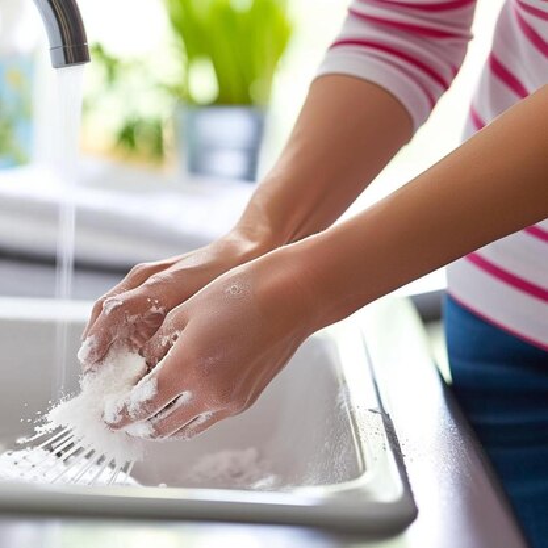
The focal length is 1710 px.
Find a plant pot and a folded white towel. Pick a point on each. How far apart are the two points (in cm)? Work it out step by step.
Plant pot: at (221, 141), depth ≈ 228.8 cm
Folded white towel: at (103, 212), depth ≈ 202.1 cm
Gap across the image ≈ 18.6 cm
Depth gap = 228.8 - 202.1 = 26.7 cm
Straight-line distance = sqrt(gap across the image^2 + depth gap^2) = sqrt(18.6^2 + 26.7^2) = 32.5 cm
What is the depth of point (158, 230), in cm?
200.1
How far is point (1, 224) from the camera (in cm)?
202.4
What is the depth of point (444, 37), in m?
1.444
